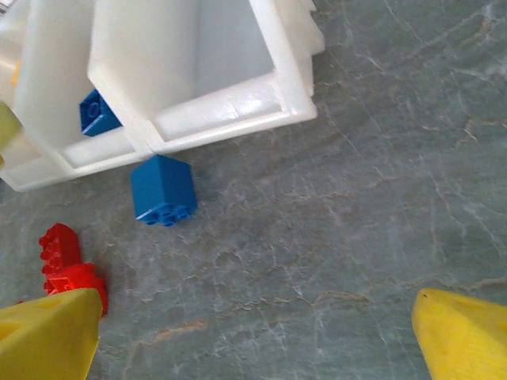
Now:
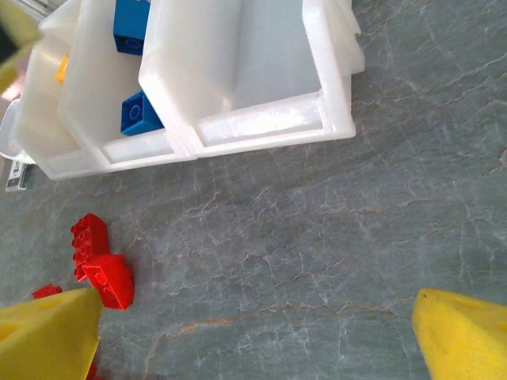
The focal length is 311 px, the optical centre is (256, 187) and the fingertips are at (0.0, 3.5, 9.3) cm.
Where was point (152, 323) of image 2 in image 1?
[128, 333]
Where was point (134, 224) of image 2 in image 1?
[104, 230]
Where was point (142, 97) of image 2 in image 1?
[98, 94]
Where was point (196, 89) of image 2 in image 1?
[153, 81]
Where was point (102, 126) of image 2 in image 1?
[62, 128]
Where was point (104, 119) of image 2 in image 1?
[63, 121]
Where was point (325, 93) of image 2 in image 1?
[280, 72]
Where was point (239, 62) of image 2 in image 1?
[199, 53]
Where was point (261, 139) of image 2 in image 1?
[222, 128]
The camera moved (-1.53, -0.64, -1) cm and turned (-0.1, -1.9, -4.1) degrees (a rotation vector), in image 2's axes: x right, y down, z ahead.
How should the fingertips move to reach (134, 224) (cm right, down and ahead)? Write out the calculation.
In image 1: (104, 230)
Lens distortion: small
Corrected for the turn = (104, 230) rotated by (0.1, 1.9, 4.1) degrees = (114, 218)
Parallax in x = 114 - 134 = -20 px
Pixels from centre = 114 - 256 = -142 px
Depth = (focal length · move right - pixels from centre · move ahead) / parallax = (311 · (-1.53) - (-142) · (-1)) / (-20) = (-475.83 - 142) / (-20) = -617.83 / (-20) = 30.9 cm
Right of the camera ≈ -12.3 cm
Down from the camera ≈ 3.7 cm
From the fingertips = (right, down, depth) - fingertips = (-12.3, 3.7, 30.9) - (0.0, 3.5, 9.3) = (-12.3, 0.2, 21.6) cm
Between the fingers? no
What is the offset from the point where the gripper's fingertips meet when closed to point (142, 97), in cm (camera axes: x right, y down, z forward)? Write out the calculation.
In image 1: (98, 94)
Lens distortion: small
Corrected for the turn = (98, 94) rotated by (0.1, 1.9, 4.1) degrees = (118, 84)
Parallax in x = 118 - 142 = -24 px
Pixels from centre = 118 - 256 = -138 px
Depth = (focal length · move right - pixels from centre · move ahead) / parallax = (311 · (-1.53) - (-138) · (-1)) / (-24) = (-475.83 - 138) / (-24) = -613.83 / (-24) = 25.6 cm
Right of the camera = (x - centre x) · depth / focal length = (142 - 256) · 25.6 / 311 = -9.4 cm
Down from the camera = (y - centre y) · depth / focal length = (97 - 187) · 25.6 / 311 = -7.4 cm
From the fingertips = (right, down, depth) - fingertips = (-9.4, -7.4, 25.6) - (0.0, 3.5, 9.3) = (-9.4, -10.9, 16.3) cm
Between the fingers? no
